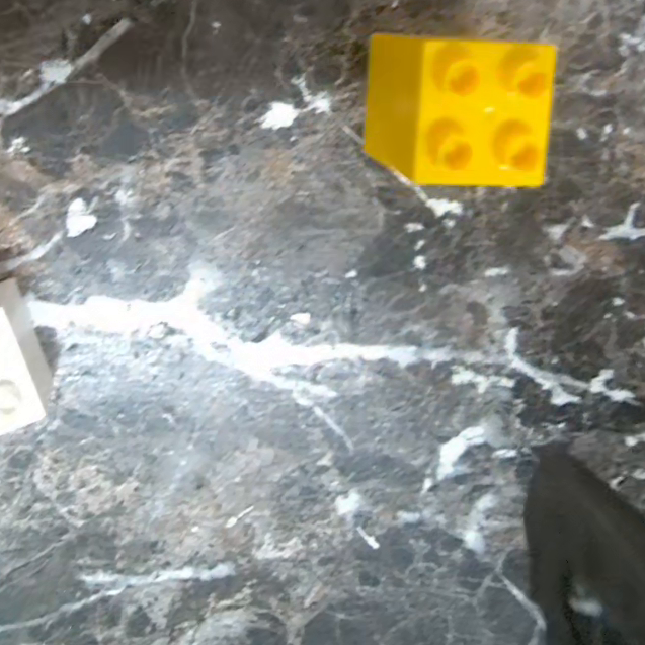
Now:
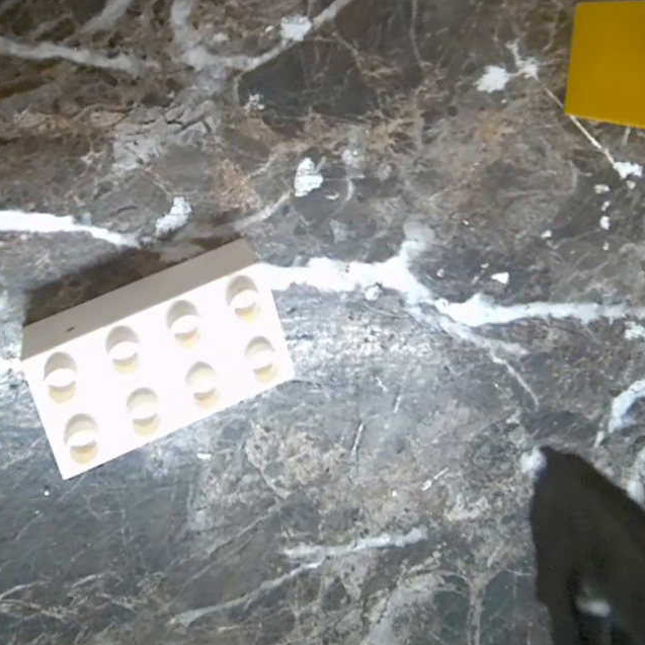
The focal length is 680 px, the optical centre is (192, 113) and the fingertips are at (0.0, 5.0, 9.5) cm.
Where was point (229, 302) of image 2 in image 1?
out of view
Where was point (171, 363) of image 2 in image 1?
out of view
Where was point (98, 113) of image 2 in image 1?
out of view
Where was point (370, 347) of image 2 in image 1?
[159, 385]
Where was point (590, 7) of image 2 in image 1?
[383, 39]
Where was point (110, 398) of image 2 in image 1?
out of view
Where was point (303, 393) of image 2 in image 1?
[90, 427]
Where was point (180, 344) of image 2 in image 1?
out of view
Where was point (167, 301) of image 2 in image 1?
out of view
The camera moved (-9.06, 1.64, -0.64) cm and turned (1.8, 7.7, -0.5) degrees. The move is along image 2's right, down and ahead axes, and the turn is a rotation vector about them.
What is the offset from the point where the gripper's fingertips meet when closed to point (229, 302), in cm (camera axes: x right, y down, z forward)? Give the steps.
Same point in image 1: out of view, so can't triangulate
Depth ≈ 17.1 cm
Right of the camera ≈ 0.9 cm
Down from the camera ≈ 4.4 cm
Offset = (right, down, depth) − fingertips = (0.9, 4.4, 17.1) − (0.0, 5.0, 9.5) = (0.9, -0.6, 7.6) cm
Between the fingers? no
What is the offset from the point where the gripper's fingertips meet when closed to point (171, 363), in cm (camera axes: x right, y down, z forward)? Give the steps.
Same point in image 1: out of view, so can't triangulate
Depth ≈ 17.1 cm
Right of the camera ≈ -0.5 cm
Down from the camera ≈ 5.9 cm
Offset = (right, down, depth) − fingertips = (-0.5, 5.9, 17.1) − (0.0, 5.0, 9.5) = (-0.5, 0.9, 7.6) cm
Between the fingers? no
